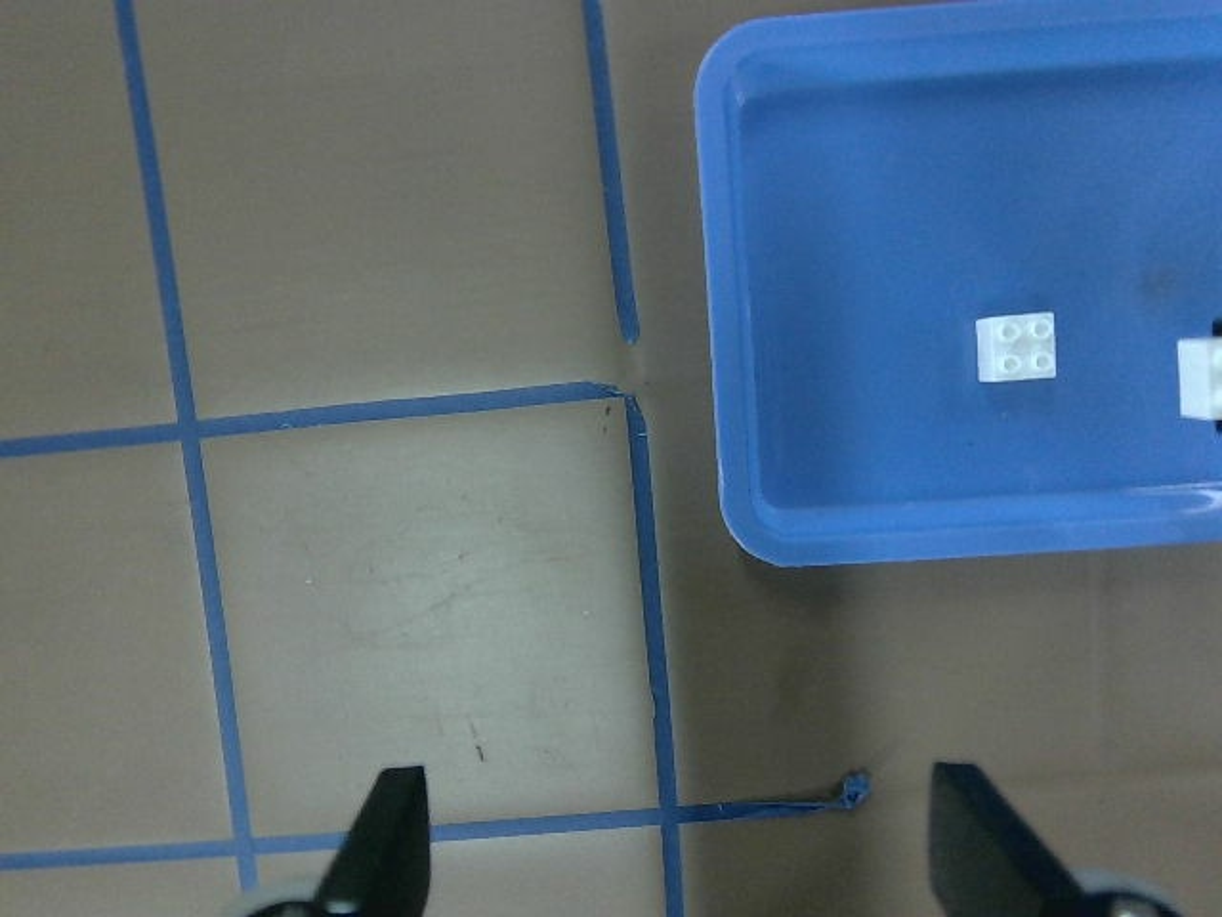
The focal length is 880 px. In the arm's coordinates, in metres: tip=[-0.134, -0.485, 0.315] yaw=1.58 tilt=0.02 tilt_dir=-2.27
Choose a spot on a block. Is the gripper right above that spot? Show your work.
Block: pixel (1016, 344)
Where the gripper would land: (650, 514)
Error right in the image ≈ 0.185 m
Error up in the image ≈ 0.087 m
Image right, in the arm's axes = (cos(yaw), sin(yaw)) = (cos(1.58), sin(1.58)) = (-0.009, 1.000)
Image up, in the arm's axes = (-sin(yaw), cos(yaw)) = (-1.000, -0.009)
Move = error right × image right + error up × image up = 0.185 × (-0.009, 1.000) + 0.087 × (-1.000, -0.009) = (-0.089, 0.184) m
Target = tip + move = (-0.134, -0.485) + (-0.089, 0.184) = (-0.223, -0.301) m
Length of the move = √((-0.089)² + 0.184²) = 0.204 m
Lined up (within 0.02 m)? 0.204 ≥ 0.02, so no
